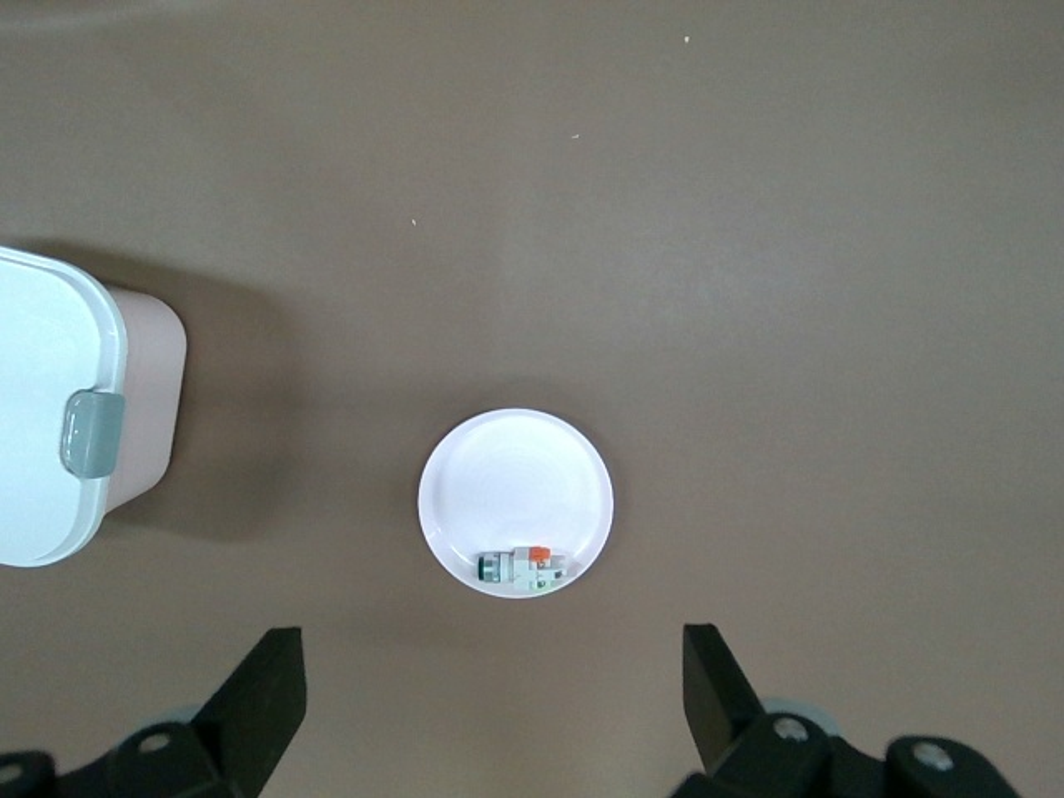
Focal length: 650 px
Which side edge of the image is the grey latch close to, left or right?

left

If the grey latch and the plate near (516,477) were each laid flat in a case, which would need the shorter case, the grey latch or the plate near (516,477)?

the grey latch

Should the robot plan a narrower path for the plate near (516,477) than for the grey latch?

no

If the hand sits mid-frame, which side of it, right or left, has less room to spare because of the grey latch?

left

